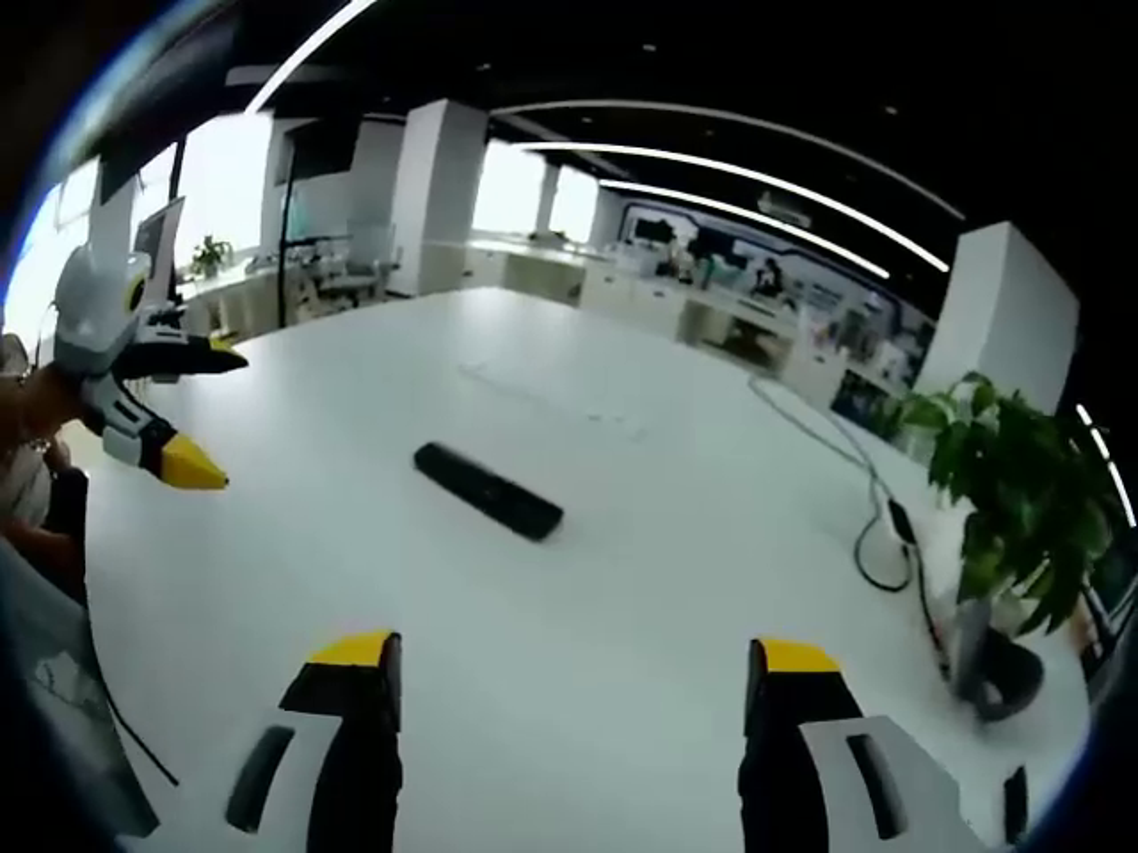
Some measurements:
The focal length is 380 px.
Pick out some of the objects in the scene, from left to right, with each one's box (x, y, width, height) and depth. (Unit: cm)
1. black remote control: [413, 442, 151, 100]; 30.4 cm
2. black monitor: [633, 219, 41, 24]; 393.3 cm
3. black monitor: [697, 227, 39, 31]; 418.0 cm

